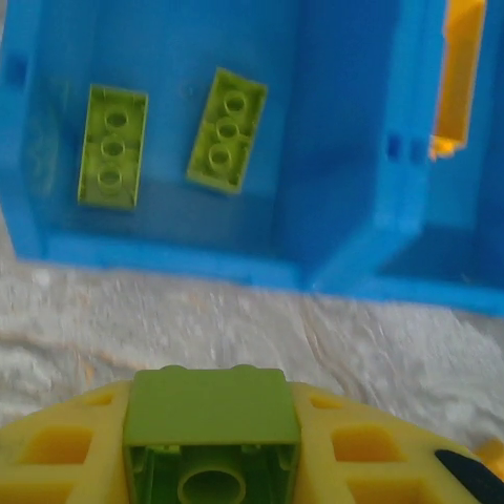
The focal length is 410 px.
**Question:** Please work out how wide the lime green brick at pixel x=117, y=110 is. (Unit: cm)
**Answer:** About 3.1 cm

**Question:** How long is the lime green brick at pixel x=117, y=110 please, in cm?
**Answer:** About 6.4 cm

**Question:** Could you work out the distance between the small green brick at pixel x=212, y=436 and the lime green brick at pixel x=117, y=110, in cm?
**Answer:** About 19.5 cm

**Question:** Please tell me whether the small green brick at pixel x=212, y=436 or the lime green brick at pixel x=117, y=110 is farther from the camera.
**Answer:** The lime green brick

